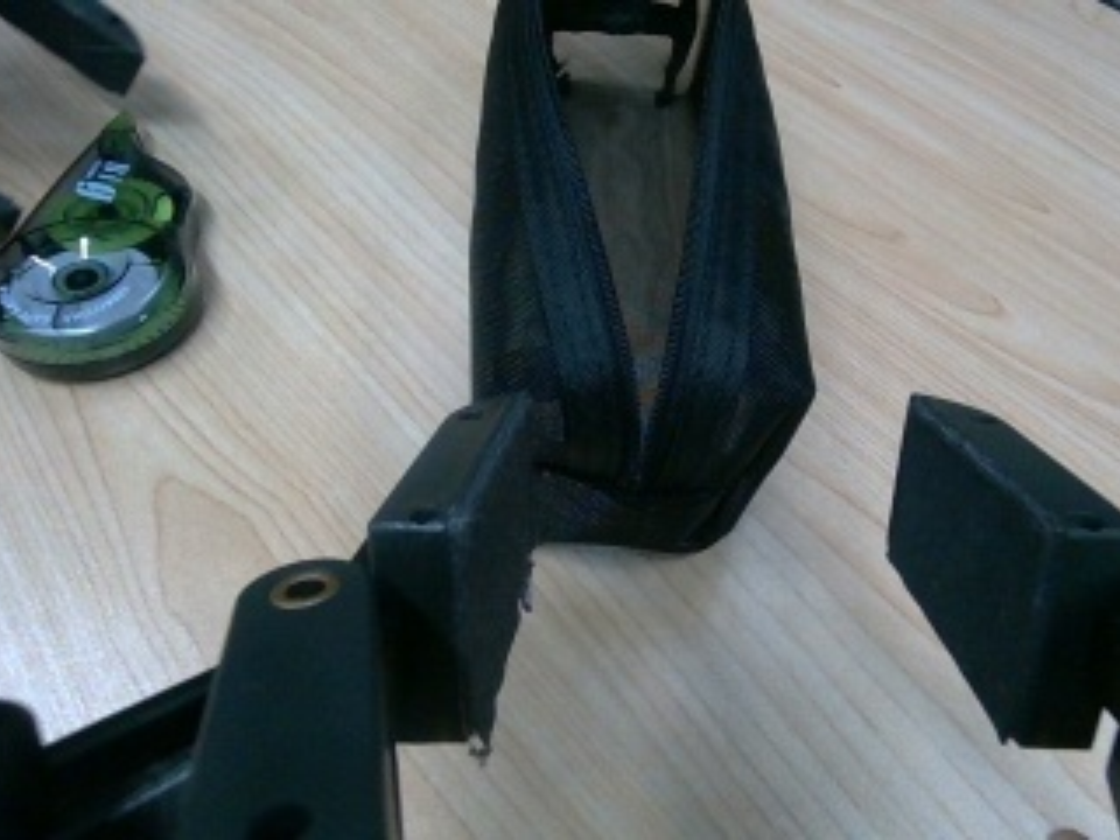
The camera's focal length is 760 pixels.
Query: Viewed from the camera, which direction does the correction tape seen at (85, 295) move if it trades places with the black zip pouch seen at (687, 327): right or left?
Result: Right
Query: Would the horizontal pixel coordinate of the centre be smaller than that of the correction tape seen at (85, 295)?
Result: No
